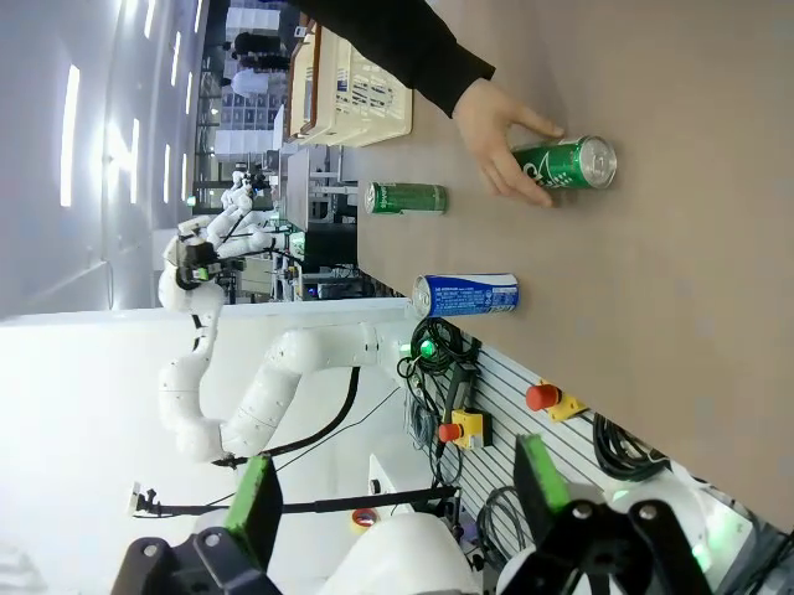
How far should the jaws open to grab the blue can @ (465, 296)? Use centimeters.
Roughly 5.1 cm.
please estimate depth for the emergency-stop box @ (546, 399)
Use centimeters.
The depth is 60.2 cm.
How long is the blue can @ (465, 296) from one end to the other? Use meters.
Roughly 0.139 m at its longest.
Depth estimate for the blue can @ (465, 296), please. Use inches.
That's 21.4 in.
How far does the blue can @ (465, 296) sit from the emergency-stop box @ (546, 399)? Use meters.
0.201 m or so.
